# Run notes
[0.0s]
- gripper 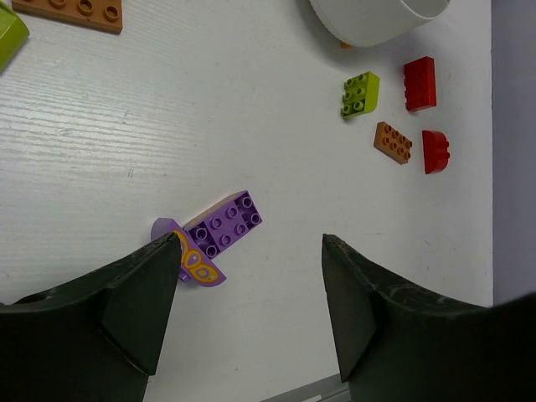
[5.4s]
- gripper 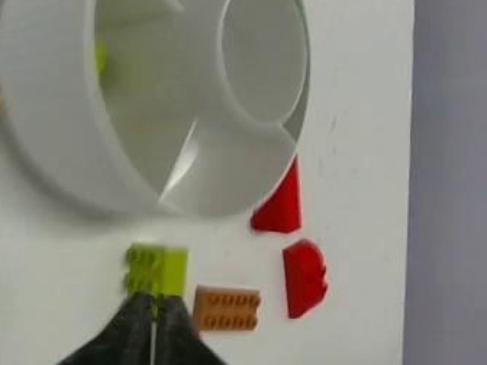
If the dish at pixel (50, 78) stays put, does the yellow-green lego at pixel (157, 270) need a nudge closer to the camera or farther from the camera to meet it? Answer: Closer
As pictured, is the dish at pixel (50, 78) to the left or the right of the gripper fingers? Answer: Left
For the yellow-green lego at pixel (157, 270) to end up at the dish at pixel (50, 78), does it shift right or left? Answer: Left
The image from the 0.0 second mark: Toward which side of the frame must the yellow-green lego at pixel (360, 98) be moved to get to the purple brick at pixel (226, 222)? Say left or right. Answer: Left
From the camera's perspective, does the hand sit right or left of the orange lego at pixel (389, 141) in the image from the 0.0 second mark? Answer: Left
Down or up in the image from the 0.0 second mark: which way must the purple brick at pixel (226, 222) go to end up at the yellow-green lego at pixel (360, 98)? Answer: Up
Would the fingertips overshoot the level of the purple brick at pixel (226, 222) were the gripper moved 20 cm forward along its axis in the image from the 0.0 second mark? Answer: Yes
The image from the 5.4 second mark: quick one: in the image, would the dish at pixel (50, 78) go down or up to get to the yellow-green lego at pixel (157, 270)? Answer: Down
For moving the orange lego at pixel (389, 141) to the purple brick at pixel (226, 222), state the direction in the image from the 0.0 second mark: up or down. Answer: Down
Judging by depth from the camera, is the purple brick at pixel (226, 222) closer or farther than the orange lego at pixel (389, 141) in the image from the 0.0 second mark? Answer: Closer
